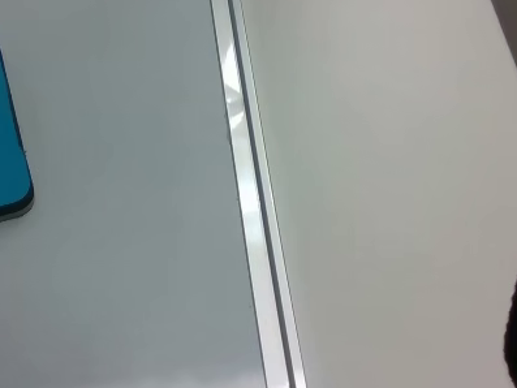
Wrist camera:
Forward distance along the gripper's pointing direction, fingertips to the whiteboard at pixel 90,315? approx. 21.7cm
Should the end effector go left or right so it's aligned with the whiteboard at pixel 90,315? left
